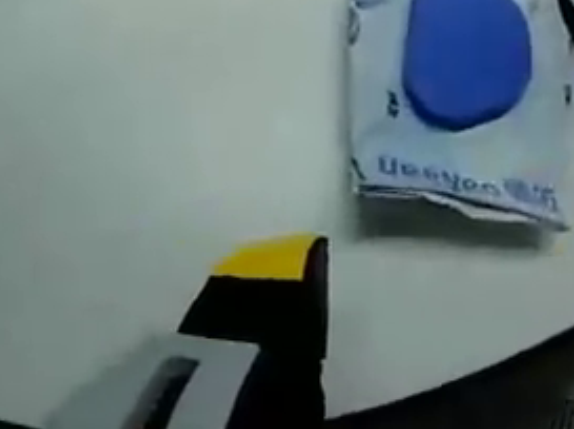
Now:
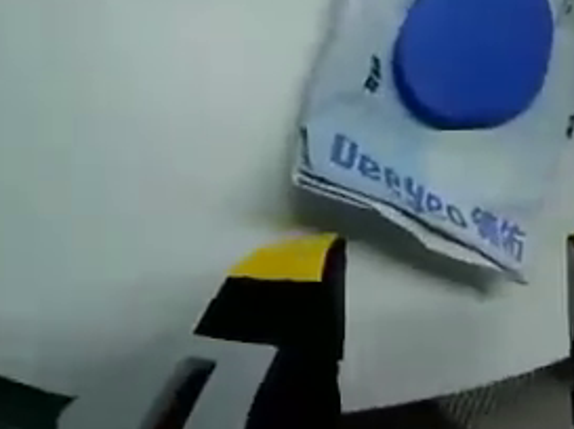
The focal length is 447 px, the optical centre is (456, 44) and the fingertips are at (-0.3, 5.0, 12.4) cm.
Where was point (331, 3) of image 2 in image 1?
[340, 63]
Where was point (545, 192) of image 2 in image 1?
[562, 155]
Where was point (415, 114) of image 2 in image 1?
[434, 124]
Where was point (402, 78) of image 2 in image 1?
[416, 100]
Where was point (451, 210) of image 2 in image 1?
[485, 186]
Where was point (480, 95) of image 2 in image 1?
[482, 94]
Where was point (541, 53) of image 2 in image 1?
[523, 46]
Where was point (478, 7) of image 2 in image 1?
[458, 27]
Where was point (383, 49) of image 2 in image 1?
[394, 84]
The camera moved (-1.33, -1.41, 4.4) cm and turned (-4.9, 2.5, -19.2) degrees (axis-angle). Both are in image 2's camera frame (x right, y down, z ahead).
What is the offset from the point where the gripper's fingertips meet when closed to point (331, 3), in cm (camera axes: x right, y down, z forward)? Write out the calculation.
Same point in image 1: (340, 63)
Lens distortion: small
With the camera's turn undone = (340, 63) rotated by (4.9, -2.5, 19.2) degrees = (325, -18)
Disparity in y = -18 - 3 = -21 px
Pixels from centre = -18 - 44 = -62 px
Depth = (focal length * move down - pixels from centre * move ahead) / disparity = (447 * (-1.41) - (-62) * 4.4) / (-21) = (-630.27 - (-272.8)) / (-21) = -357.47 / (-21) = 17.0 cm
Right of the camera ~ -4.9 cm
Down from the camera ~ -1.6 cm
From the fingertips = (right, down, depth) - fingertips = (-4.9, -1.6, 17.0) - (-0.3, 5.0, 12.4) = (-4.6, -6.6, 4.6) cm
Between the fingers? no
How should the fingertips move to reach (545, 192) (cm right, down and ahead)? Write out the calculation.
Same point in image 1: (562, 155)
Lens distortion: small
With the camera's turn undone = (562, 155) rotated by (4.9, -2.5, 19.2) degrees = (505, 140)
Disparity in y = 140 - 192 = -52 px
Pixels from centre = 140 - 44 = 96 px
Depth = (focal length * move down - pixels from centre * move ahead) / disparity = (447 * (-1.41) - 96 * 4.4) / (-52) = (-630.27 - 422.4) / (-52) = -1052.67 / (-52) = 20.2 cm
Right of the camera ~ 4.3 cm
Down from the camera ~ 7.1 cm
From the fingertips = (right, down, depth) - fingertips = (4.3, 7.1, 20.2) - (-0.3, 5.0, 12.4) = (4.6, 2.1, 7.8) cm
Between the fingers? no
